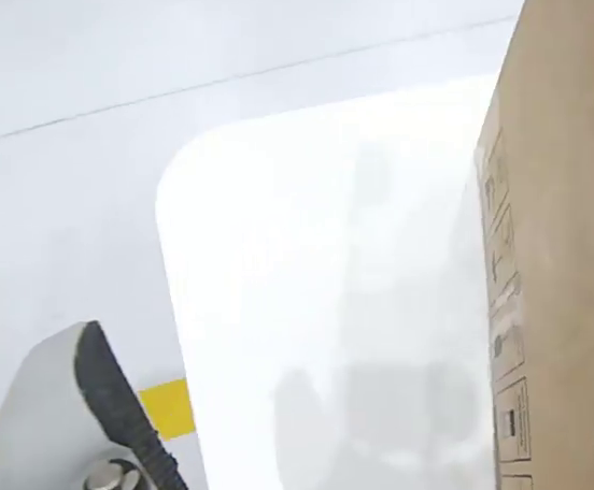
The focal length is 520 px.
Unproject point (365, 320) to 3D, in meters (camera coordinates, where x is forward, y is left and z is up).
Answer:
(0.254, -0.034, -0.037)

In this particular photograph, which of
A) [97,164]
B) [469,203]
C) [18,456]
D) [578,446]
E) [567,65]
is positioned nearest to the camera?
[18,456]

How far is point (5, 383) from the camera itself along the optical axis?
3.102 feet

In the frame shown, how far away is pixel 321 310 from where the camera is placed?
0.259 m

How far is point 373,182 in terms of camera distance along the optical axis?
28.6cm

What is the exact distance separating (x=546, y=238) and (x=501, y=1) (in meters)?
1.184

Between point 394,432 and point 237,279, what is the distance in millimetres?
109

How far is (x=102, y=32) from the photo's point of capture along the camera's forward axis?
4.035 ft

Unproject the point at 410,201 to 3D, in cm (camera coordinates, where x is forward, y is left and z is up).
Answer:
(27.9, -6.1, 2.4)

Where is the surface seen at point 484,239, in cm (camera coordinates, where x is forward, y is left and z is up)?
(26.0, -9.6, 0.4)

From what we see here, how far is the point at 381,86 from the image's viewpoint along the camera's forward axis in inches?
43.03

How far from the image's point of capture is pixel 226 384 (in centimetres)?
24.8

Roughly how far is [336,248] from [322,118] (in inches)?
3.12

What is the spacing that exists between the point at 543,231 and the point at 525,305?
0.101 feet

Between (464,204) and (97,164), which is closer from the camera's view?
(464,204)

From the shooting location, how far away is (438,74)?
1092 mm

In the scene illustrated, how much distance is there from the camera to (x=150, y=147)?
1.096 m

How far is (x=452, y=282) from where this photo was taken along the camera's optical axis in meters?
0.258

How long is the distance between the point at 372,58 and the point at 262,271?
0.957 m

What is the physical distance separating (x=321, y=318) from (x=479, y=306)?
0.264 ft

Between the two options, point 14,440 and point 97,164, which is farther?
point 97,164

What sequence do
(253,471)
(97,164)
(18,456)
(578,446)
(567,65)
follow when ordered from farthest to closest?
(97,164) → (253,471) → (567,65) → (578,446) → (18,456)

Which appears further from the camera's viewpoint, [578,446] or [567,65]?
[567,65]
